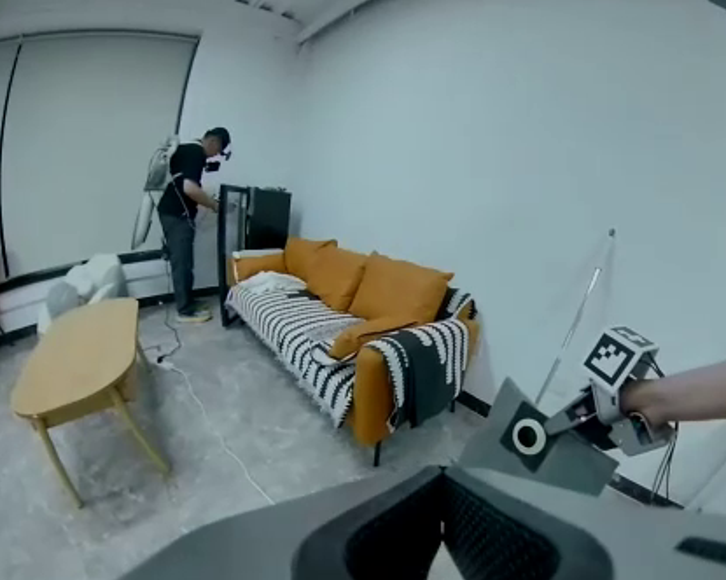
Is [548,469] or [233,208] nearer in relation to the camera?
[548,469]

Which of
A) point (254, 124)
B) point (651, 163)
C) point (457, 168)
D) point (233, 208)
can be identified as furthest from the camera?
point (254, 124)

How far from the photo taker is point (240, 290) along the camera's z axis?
1.845 meters

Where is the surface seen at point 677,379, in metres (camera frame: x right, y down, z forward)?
(0.349, 0.087, 0.154)

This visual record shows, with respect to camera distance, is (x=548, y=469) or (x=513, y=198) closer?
(x=548, y=469)

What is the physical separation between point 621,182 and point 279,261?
2.082 metres

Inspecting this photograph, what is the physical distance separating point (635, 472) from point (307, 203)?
2986 millimetres

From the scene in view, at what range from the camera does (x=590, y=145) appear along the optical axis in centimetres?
77.4

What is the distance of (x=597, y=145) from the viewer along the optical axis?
75.4 centimetres

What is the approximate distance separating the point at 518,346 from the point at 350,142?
5.897 ft

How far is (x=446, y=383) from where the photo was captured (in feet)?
3.219

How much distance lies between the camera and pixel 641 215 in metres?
0.647

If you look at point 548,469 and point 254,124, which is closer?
point 548,469

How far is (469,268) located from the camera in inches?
49.38

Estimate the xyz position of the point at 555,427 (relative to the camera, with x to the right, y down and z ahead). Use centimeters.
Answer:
(27.1, 19.4, 28.0)

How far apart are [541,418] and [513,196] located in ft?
3.425

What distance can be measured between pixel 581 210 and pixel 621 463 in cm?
119.5

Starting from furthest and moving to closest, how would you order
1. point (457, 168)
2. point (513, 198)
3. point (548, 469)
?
point (457, 168), point (513, 198), point (548, 469)

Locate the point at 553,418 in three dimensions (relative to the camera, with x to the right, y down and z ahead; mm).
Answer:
(274, 184, 290)

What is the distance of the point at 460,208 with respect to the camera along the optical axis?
1273mm

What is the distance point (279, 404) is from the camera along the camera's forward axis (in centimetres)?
129.5

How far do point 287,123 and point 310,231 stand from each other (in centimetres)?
124.3

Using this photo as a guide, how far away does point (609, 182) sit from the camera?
2.402 ft
